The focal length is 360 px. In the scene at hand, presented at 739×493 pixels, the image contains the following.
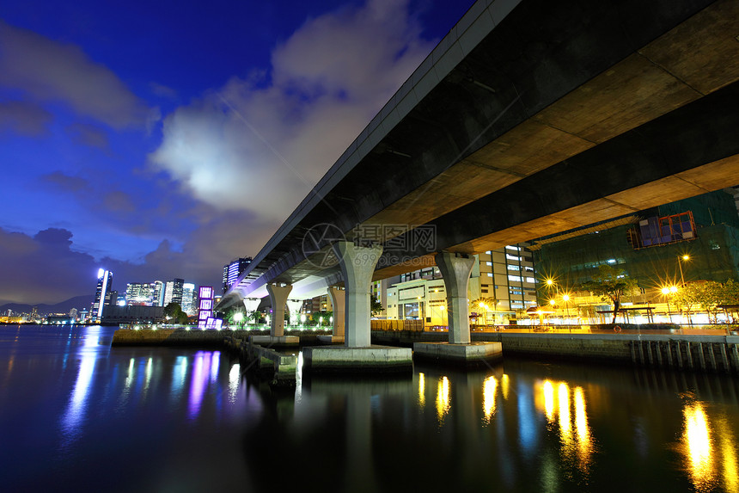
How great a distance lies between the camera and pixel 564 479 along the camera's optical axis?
30.3ft

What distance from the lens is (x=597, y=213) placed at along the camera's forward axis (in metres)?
21.6

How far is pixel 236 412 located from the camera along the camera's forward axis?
1758cm

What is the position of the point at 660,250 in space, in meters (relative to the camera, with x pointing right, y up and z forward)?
(55.30, -0.82, 68.38)

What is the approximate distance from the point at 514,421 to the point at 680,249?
71.8 meters

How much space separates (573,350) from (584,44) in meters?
32.5

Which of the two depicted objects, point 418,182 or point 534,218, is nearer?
point 418,182

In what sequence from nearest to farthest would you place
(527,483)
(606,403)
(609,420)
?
(527,483) → (609,420) → (606,403)

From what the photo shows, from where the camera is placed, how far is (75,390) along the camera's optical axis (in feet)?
78.5

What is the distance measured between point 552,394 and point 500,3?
19.3m

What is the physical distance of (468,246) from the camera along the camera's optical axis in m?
33.8

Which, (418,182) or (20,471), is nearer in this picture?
(20,471)

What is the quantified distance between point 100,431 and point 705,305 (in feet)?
201

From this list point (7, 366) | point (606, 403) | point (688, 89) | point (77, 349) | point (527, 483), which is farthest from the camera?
point (77, 349)

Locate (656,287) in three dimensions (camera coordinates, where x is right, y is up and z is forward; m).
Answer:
(53.59, -7.71, 67.25)

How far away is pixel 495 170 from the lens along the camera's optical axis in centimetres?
1659

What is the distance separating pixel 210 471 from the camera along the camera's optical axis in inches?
404

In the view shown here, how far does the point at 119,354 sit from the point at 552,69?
59.2m

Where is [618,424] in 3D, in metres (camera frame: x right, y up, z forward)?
(9.82, -7.02, 14.20)

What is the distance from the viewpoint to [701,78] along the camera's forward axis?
34.0 ft

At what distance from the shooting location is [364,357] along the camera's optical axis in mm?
27141

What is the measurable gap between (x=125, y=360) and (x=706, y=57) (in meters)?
52.3

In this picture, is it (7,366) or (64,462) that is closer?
(64,462)
